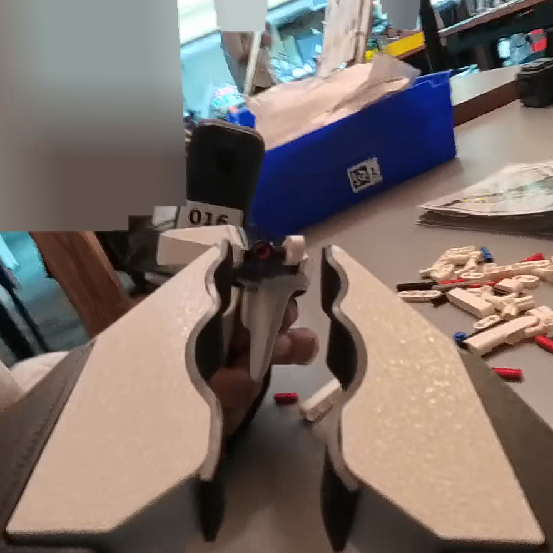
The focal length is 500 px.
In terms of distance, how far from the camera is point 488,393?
0.08 meters

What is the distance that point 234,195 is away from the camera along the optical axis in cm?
31.3

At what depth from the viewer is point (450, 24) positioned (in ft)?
13.58

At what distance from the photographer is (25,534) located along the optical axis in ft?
0.20

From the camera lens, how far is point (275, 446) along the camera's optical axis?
26.5 centimetres

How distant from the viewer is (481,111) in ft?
2.76

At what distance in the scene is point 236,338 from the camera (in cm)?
24.8

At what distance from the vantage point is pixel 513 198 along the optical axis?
413 millimetres

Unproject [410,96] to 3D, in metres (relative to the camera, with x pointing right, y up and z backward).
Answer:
(0.157, 0.210, -0.598)

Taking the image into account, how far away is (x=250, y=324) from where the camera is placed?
0.748ft
